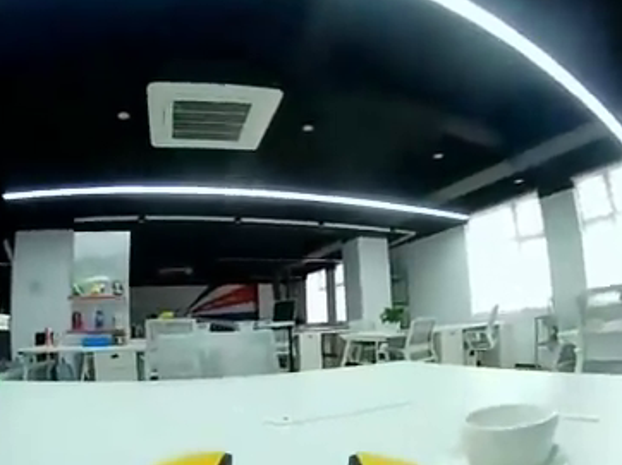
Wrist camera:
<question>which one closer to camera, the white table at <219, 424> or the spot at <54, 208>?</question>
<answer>white table at <219, 424></answer>
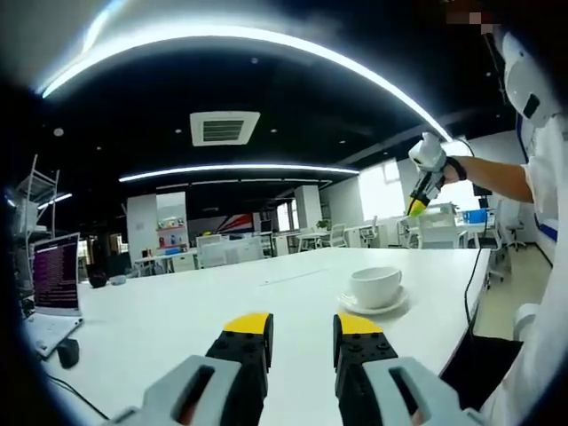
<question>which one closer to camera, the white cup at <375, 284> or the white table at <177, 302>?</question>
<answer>white cup</answer>
